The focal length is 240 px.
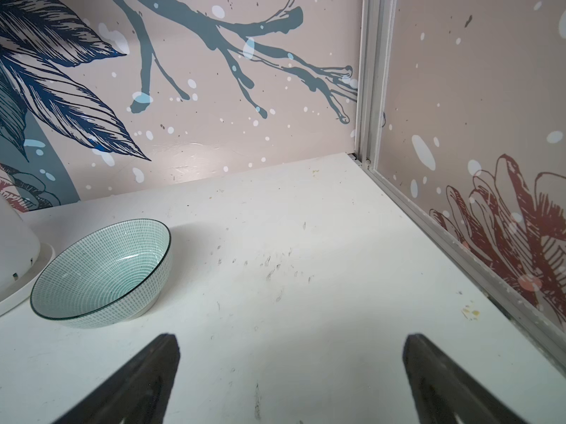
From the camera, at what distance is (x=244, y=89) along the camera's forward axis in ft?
1.469

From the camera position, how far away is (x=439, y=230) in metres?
0.359

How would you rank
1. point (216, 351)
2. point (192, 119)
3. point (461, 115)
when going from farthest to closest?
point (192, 119) > point (461, 115) > point (216, 351)

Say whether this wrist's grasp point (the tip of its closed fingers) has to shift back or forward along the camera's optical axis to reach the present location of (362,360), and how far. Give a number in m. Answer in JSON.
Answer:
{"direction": "forward", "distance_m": 0.096}

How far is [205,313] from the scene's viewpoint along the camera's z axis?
9.42 inches

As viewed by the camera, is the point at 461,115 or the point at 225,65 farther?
the point at 225,65

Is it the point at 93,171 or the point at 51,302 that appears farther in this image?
the point at 93,171

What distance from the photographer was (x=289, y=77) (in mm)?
454

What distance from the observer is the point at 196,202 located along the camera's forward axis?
0.403 meters

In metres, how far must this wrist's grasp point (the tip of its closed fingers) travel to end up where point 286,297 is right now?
0.152

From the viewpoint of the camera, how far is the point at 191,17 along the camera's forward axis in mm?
381

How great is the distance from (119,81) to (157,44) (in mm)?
87

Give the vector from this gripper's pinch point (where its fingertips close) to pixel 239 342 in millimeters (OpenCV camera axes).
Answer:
(-42, 58, 119)

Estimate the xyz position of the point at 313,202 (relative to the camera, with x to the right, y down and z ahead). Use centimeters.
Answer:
(4.8, -1.3, 36.8)

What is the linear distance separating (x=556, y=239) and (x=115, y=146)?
0.630 meters

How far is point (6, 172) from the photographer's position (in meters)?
0.427

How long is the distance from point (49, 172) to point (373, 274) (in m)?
0.566

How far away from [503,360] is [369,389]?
10.7cm

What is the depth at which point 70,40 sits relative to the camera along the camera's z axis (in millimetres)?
365

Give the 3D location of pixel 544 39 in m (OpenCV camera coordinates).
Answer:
(0.229, -0.141, 0.200)

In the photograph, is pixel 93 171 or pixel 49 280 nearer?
pixel 49 280

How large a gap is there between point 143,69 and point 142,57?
1.6 centimetres

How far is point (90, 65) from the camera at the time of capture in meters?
0.385

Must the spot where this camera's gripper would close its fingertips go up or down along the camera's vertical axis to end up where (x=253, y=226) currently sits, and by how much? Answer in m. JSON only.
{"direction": "up", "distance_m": 0.031}

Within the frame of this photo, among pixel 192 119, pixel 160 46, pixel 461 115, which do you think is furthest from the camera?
pixel 192 119

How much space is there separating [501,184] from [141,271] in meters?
0.412

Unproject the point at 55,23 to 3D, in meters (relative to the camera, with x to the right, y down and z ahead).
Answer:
(-0.331, -0.256, 0.353)
